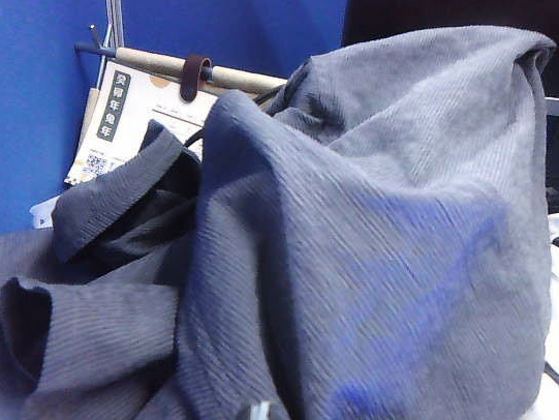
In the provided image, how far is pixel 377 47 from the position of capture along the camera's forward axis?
25.1cm

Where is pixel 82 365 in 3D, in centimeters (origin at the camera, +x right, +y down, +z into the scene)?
(-5.9, 4.6, 14.3)

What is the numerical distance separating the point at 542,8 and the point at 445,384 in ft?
1.24

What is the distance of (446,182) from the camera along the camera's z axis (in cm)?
16.5

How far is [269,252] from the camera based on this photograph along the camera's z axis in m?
0.15

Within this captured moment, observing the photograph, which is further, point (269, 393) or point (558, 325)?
point (558, 325)

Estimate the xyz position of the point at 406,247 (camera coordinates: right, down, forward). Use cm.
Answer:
(3.9, 1.2, 14.3)

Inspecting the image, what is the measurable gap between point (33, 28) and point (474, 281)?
351mm

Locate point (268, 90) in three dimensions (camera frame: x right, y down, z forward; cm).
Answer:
(-0.9, -9.5, 37.9)

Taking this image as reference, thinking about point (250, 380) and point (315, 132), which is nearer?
point (250, 380)

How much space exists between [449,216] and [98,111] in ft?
1.17

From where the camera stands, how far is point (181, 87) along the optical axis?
0.40m

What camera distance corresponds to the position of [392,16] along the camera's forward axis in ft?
1.33

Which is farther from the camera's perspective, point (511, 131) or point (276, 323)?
point (511, 131)

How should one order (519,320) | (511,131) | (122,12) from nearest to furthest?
(519,320) < (511,131) < (122,12)

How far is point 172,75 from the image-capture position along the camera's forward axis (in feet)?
1.34

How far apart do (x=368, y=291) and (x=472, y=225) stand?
4.2cm

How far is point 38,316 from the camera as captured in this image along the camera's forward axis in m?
0.21

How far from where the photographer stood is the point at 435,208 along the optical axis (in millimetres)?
145

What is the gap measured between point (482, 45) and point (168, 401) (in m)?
0.22

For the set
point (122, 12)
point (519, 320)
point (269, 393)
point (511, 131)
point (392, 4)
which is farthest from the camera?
point (122, 12)

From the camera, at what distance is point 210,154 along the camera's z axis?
188 mm

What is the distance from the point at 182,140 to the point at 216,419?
300 millimetres
